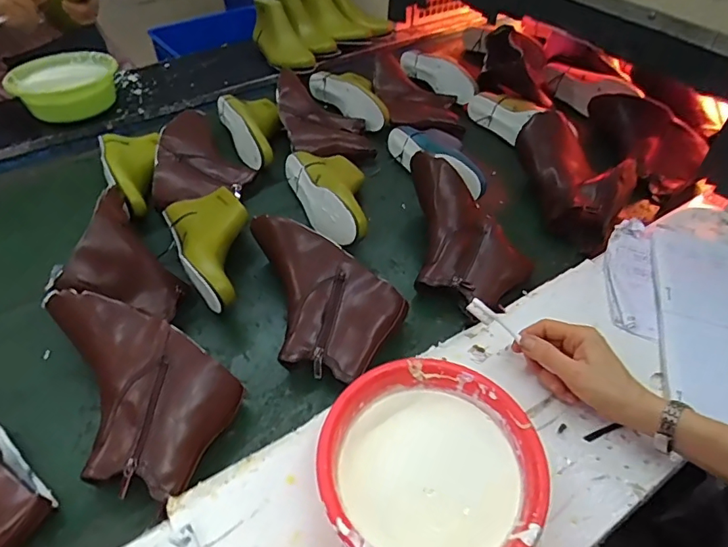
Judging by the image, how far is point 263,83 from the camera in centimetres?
106.3

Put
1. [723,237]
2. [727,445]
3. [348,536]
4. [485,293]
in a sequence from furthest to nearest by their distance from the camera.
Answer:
[723,237], [485,293], [727,445], [348,536]

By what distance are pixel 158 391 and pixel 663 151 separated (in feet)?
2.842

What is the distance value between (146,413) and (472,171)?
55.5 cm

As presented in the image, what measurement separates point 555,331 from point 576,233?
0.307m

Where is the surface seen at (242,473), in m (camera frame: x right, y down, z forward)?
(-0.118, 0.192, 0.476)

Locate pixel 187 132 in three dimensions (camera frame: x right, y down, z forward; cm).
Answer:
(-30.7, -24.5, 85.8)

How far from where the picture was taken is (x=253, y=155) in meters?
0.843

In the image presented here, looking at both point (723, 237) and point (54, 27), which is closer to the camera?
point (723, 237)

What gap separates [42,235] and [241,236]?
0.307 meters

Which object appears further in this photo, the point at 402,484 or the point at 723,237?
the point at 723,237

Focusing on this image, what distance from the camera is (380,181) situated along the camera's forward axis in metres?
0.875

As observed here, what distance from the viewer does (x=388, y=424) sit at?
0.473 meters

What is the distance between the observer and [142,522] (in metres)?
0.471

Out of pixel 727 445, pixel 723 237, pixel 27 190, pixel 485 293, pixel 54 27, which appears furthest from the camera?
pixel 54 27

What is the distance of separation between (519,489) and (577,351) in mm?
163

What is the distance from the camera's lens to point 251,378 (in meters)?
0.596

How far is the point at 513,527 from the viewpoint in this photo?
0.407 m

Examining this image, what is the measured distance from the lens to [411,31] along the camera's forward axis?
4.225 feet

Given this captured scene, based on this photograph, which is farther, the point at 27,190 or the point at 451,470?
the point at 27,190

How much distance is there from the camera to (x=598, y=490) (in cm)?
47.7

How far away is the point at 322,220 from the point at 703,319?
0.520 metres

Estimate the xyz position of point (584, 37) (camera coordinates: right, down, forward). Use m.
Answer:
(0.389, -0.415, 0.870)
